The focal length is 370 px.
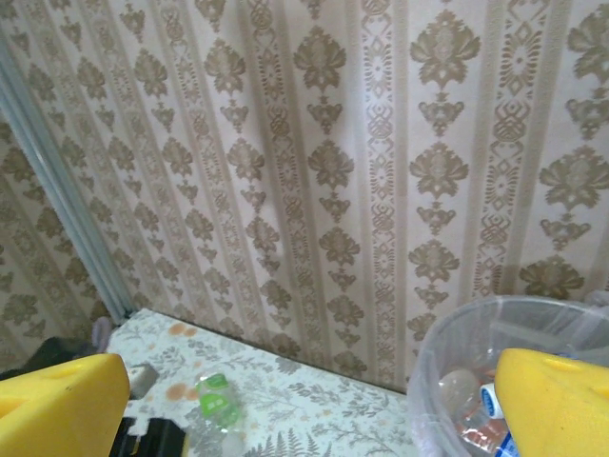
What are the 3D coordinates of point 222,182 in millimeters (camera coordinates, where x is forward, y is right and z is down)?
(616, -141, -76)

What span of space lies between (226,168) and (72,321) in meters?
0.615

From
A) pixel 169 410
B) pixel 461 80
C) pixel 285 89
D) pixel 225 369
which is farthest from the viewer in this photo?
pixel 225 369

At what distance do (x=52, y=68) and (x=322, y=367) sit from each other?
29.73 inches

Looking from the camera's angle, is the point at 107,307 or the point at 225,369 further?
the point at 107,307

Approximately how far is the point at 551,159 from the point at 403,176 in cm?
15.9

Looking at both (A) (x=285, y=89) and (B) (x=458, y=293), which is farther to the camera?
(B) (x=458, y=293)

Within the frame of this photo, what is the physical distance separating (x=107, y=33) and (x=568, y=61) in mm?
605

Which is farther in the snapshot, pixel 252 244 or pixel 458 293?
pixel 252 244

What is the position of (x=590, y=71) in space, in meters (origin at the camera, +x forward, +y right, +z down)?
(0.338, 0.261, -0.144)

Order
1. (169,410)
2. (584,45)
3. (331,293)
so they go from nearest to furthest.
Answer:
(584,45)
(331,293)
(169,410)

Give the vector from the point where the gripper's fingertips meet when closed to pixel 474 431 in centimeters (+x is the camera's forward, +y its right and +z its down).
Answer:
(27.3, 16.5, 16.7)

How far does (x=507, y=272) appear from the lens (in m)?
0.479

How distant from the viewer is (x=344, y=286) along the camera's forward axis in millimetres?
618

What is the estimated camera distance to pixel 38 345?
0.822m

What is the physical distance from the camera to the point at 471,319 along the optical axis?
1.484 ft

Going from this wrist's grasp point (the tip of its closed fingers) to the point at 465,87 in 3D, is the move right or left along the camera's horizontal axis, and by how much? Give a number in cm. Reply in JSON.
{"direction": "right", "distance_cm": 16.6}

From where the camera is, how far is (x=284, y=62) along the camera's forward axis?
0.463 m

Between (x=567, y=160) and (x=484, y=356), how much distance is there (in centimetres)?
24.9

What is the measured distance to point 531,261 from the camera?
0.457 m

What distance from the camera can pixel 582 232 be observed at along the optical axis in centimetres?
41.3

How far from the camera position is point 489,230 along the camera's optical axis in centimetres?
46.0

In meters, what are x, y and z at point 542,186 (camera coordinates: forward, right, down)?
(0.406, 0.260, -0.046)

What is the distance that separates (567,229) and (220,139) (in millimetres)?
477

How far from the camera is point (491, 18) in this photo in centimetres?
35.0

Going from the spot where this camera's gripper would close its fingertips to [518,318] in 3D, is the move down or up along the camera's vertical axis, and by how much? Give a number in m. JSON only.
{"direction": "down", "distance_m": 0.077}

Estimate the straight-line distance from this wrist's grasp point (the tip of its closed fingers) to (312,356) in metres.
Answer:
0.701
